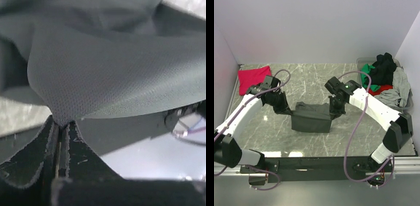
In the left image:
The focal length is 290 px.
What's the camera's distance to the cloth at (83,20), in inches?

approx. 10.5 in

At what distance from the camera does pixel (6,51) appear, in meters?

approx. 0.241 m

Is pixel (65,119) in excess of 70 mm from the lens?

yes

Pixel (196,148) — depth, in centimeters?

approx. 80.9 cm

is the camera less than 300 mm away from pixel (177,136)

no

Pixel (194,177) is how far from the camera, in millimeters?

approx. 995 mm

